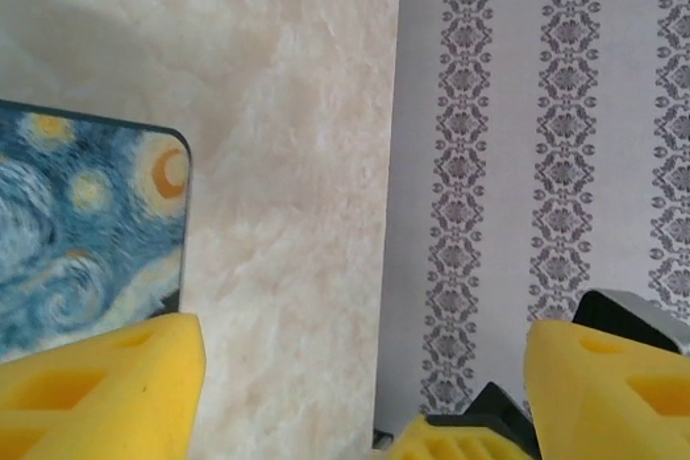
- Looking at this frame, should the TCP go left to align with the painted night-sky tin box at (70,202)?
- yes
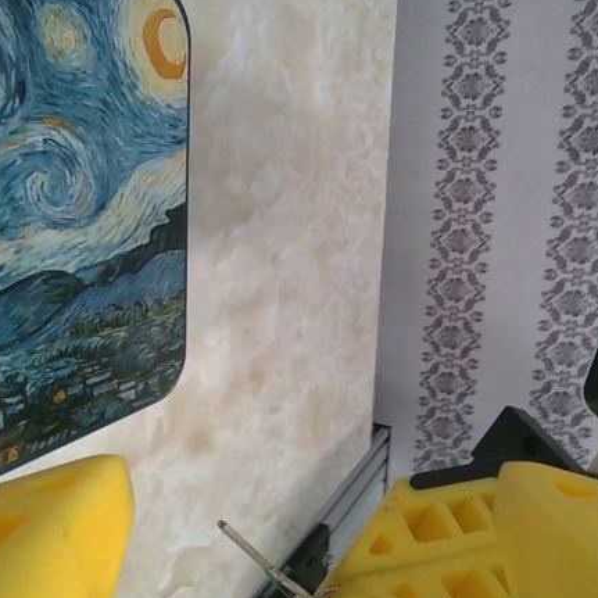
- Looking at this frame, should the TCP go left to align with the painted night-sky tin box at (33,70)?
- yes
